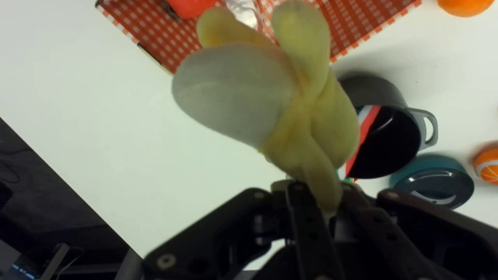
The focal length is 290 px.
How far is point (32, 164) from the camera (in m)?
1.787
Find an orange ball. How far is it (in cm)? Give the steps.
Pixel: (486, 160)
Edge pixels: (485, 151), (485, 181)
Size in pixels = 181 - 151 = 30 px
Real size ≈ 4.2 cm
Distance = focal length * real size / size in pixels = 290 * 4.2 / 30 = 40.6 cm
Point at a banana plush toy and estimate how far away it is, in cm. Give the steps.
Pixel: (258, 88)
Edge pixels: (246, 144), (328, 30)
Size in pixels = sqrt((328 - 246)^2 + (144 - 30)^2) = 140 px
Real size ≈ 6.2 cm
Distance = focal length * real size / size in pixels = 290 * 6.2 / 140 = 12.8 cm
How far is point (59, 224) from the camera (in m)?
2.225
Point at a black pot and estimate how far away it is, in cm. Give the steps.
Pixel: (395, 140)
Edge pixels: (386, 80), (395, 171)
Size in pixels = sqrt((395 - 386)^2 + (171 - 80)^2) = 91 px
Real size ≈ 11.4 cm
Distance = focal length * real size / size in pixels = 290 * 11.4 / 91 = 36.3 cm
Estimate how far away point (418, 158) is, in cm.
44.1
